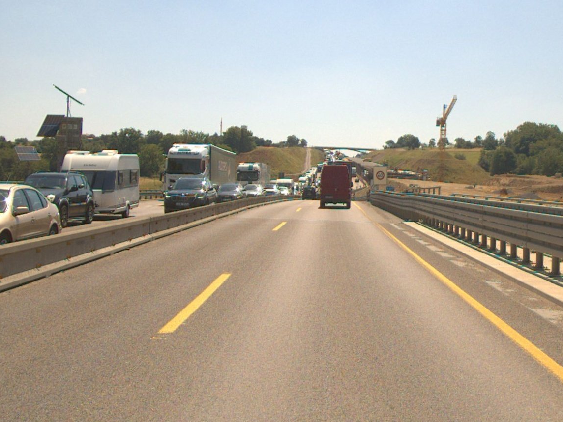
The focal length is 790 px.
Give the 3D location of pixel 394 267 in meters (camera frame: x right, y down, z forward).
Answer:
(2.10, 1.01, 14.73)

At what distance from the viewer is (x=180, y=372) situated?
21.8ft

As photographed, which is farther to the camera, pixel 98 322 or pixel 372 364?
pixel 98 322

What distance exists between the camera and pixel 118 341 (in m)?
7.84

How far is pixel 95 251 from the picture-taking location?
1552cm

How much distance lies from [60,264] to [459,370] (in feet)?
28.7

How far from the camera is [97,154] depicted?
33.3 meters

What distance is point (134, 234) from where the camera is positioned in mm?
19156

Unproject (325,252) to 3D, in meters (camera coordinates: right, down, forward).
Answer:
(1.00, 0.89, 17.83)

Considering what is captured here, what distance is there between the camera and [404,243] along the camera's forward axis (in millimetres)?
20434

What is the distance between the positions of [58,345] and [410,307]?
4380mm

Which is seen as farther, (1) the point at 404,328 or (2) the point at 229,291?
(2) the point at 229,291

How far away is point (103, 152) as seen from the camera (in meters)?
34.1

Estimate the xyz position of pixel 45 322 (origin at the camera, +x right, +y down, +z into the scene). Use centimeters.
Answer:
(-254, 114, 888)

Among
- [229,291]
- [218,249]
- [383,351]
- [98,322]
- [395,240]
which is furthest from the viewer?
[395,240]

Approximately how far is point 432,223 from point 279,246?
1056cm

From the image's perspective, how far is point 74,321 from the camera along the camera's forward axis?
8827mm

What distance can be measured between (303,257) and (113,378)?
10273mm

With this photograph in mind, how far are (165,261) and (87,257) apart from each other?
1470mm

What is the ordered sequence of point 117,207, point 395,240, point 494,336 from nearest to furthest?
point 494,336, point 395,240, point 117,207

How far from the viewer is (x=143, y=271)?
13.9 meters

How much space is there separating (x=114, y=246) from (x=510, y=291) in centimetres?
886
